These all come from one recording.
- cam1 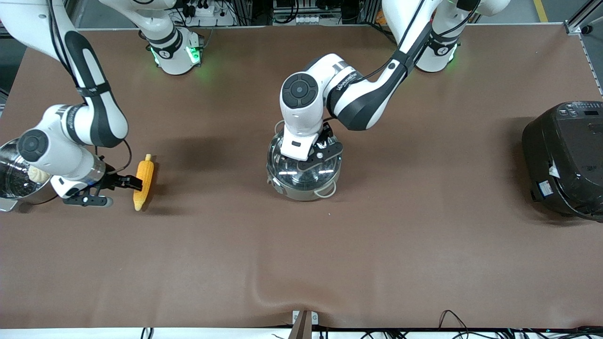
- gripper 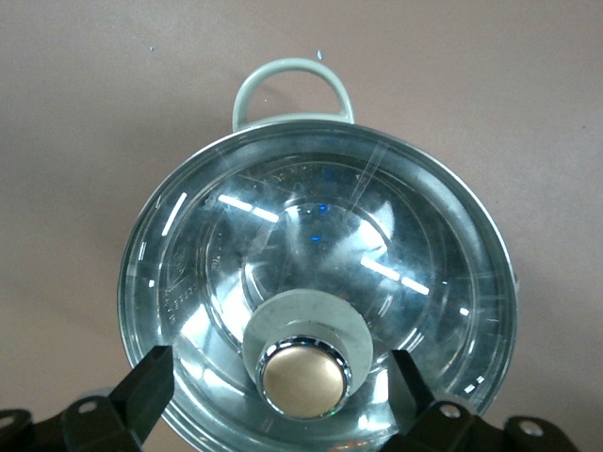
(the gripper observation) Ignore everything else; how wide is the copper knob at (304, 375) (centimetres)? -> 3.6
